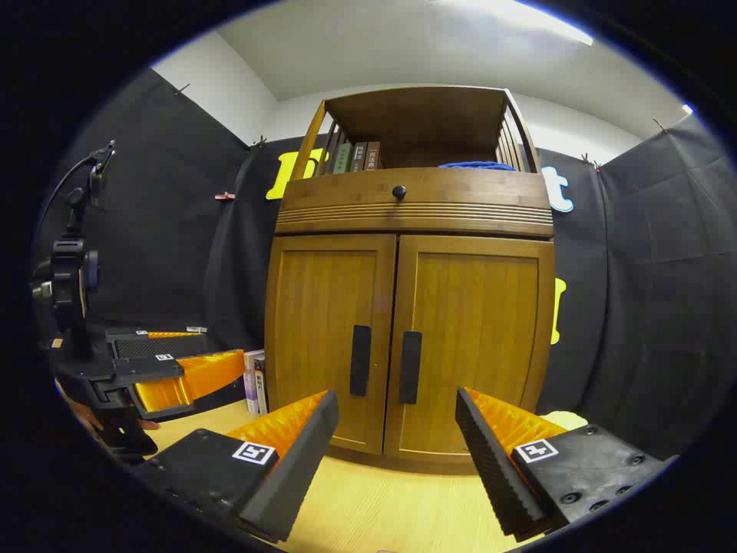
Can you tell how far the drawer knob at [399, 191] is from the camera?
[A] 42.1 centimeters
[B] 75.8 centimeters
A

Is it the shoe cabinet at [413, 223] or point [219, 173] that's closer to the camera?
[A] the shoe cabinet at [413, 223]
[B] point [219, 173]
A

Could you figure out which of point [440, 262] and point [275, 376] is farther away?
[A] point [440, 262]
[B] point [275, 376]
B

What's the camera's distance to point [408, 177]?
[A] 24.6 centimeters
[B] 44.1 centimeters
B

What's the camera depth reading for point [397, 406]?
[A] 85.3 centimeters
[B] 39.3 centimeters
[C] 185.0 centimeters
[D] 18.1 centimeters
B

